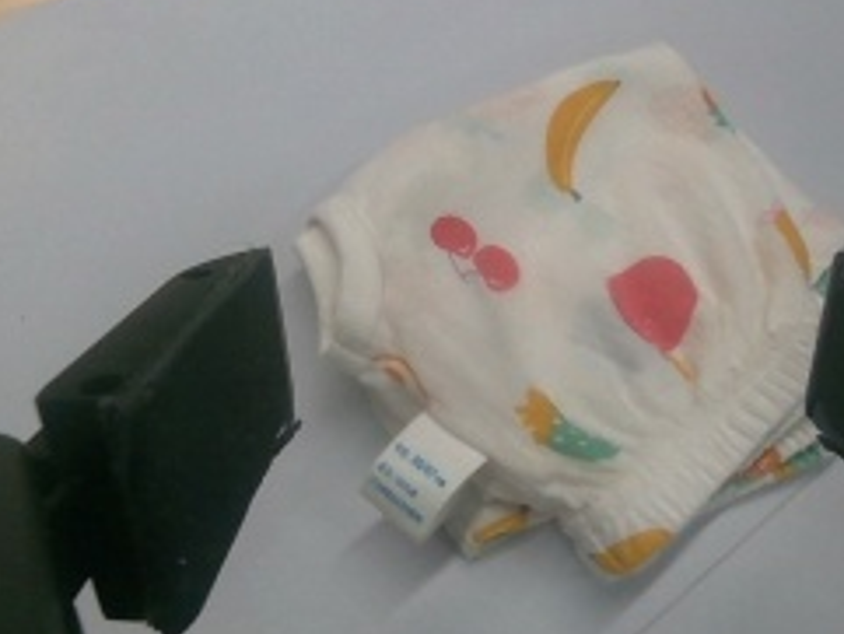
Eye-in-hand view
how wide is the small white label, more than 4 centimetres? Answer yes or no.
No.
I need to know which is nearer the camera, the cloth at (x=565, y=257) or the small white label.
The small white label.
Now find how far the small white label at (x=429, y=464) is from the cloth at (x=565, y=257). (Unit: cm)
8.6 centimetres.
